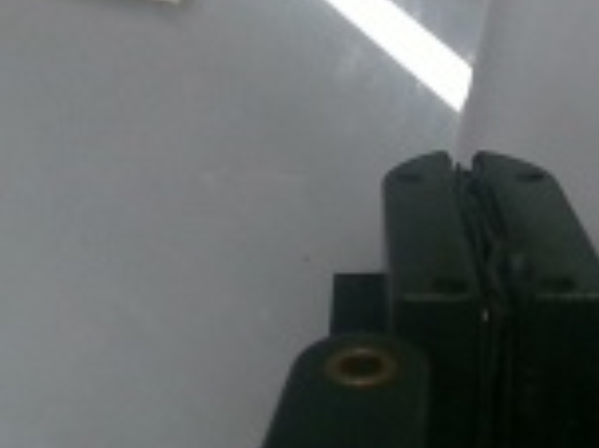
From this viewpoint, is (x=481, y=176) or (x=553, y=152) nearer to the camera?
(x=481, y=176)

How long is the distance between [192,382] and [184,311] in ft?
0.03

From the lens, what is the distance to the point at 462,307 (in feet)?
0.25

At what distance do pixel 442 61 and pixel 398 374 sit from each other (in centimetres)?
7.2

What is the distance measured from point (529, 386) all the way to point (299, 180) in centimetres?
5.8

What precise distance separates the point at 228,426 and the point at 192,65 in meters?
0.06

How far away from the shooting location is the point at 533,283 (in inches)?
3.04

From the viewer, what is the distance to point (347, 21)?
0.13 m

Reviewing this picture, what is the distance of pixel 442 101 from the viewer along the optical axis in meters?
0.13

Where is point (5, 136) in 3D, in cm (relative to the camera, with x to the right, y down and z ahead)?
(-4.3, -1.3, 13.3)

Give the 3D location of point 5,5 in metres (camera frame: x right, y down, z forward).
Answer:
(-0.046, -0.035, 0.140)

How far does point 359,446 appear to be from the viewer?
0.06 metres

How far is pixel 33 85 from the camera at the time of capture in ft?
0.44

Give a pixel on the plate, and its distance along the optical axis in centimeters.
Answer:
(41, 184), 13.0 centimeters

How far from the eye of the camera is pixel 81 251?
12.6 centimetres

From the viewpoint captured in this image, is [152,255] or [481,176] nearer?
[481,176]

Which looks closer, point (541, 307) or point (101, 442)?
point (541, 307)

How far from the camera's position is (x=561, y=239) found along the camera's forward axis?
84 millimetres
